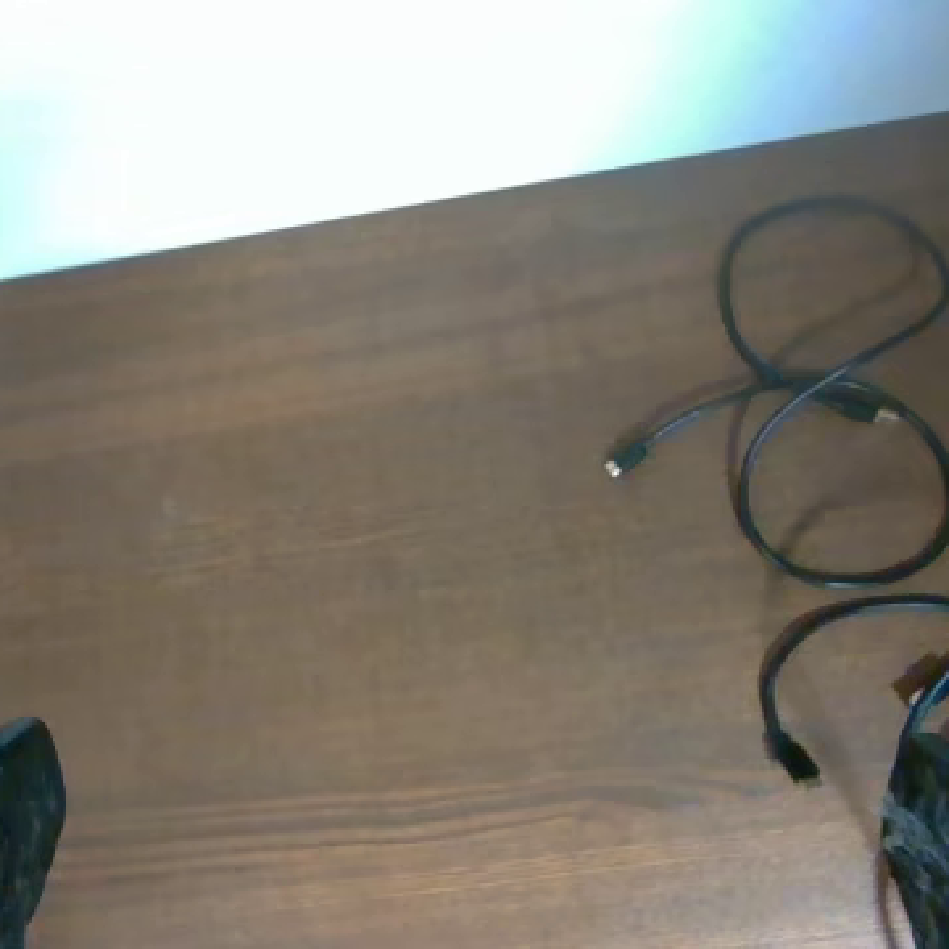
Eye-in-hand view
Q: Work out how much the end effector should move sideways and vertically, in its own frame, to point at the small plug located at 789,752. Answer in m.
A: right 0.171m, then down 0.271m
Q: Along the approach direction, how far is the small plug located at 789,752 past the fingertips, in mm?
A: approximately 299mm
